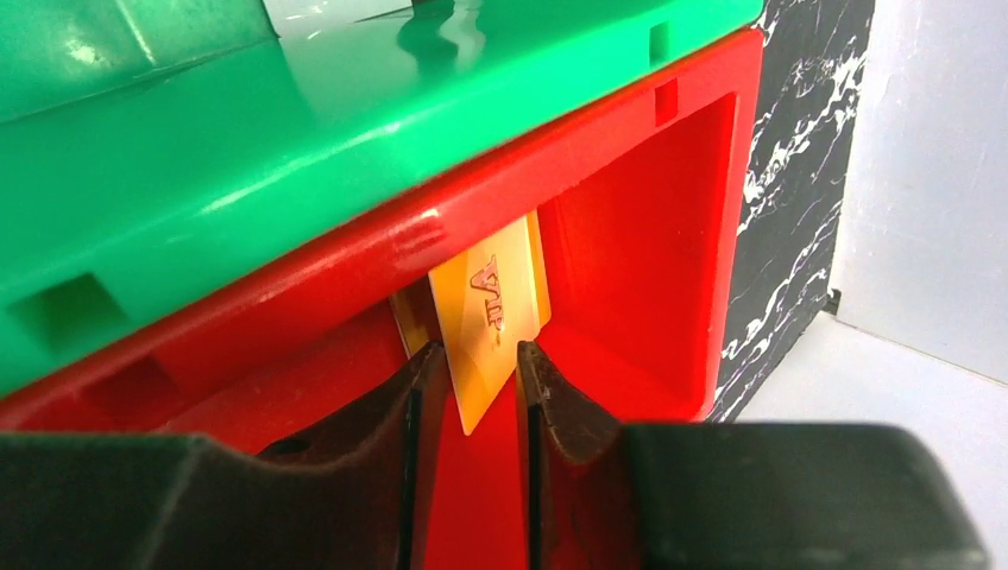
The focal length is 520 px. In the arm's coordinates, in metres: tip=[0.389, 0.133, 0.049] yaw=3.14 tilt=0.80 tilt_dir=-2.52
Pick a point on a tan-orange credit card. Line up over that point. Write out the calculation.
Tan-orange credit card: at (487, 284)
Spot straight below the gripper: (468, 345)
Gap right in the image ≈ 0.010 m
Gap up in the image ≈ 0.016 m
Image right, in the arm's axes = (cos(yaw), sin(yaw)) = (cos(3.14), sin(3.14)) = (-1.000, 0.002)
Image up, in the arm's axes = (-sin(yaw), cos(yaw)) = (-0.002, -1.000)
Move = gap right · image right + gap up · image up = 0.010 · (-1.000, 0.002) + 0.016 · (-0.002, -1.000) = (-0.010, -0.016) m
Goal = tip + move = (0.389, 0.133) + (-0.010, -0.016) = (0.379, 0.117) m
Distance to move = √((-0.010)² + (-0.016)²) = 0.019 m
Already lined up (within 0.02 m)? 0.019 < 0.02, so yes
